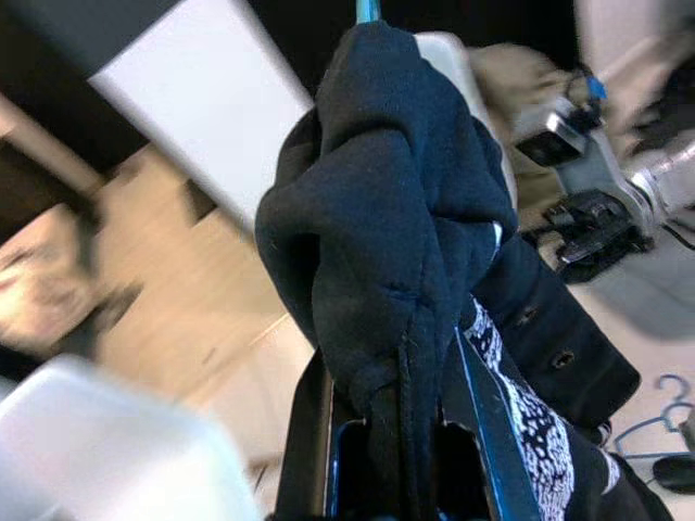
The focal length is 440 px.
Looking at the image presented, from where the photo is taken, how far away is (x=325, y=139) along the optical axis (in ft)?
0.29

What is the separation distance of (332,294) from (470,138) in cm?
6.0

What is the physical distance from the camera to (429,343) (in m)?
0.07

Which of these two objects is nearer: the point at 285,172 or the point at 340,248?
the point at 340,248

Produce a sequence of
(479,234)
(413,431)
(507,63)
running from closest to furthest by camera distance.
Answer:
(413,431) < (479,234) < (507,63)

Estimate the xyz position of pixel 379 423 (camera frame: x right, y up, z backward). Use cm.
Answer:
(0.4, -2.4, -6.5)

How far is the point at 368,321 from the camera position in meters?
0.07

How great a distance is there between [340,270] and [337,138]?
2.9cm

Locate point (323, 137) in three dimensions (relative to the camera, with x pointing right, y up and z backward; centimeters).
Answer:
(-0.6, 2.5, -9.1)

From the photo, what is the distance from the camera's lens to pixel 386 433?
0.06m

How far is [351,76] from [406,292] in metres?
0.05

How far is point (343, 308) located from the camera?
0.07 meters

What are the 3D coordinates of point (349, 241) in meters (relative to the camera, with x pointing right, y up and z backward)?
(0.000, 0.003, -0.069)

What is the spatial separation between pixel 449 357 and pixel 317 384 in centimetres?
2.3

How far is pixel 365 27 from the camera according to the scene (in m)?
0.11

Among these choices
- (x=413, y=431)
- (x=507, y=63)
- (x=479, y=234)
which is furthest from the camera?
(x=507, y=63)

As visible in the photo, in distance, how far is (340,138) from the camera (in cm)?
8.5

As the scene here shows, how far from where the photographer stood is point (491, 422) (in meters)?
0.07

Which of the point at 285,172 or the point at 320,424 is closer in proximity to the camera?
the point at 320,424

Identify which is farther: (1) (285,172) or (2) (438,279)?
(1) (285,172)

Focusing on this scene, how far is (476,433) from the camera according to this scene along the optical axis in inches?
2.46

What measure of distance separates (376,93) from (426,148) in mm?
16
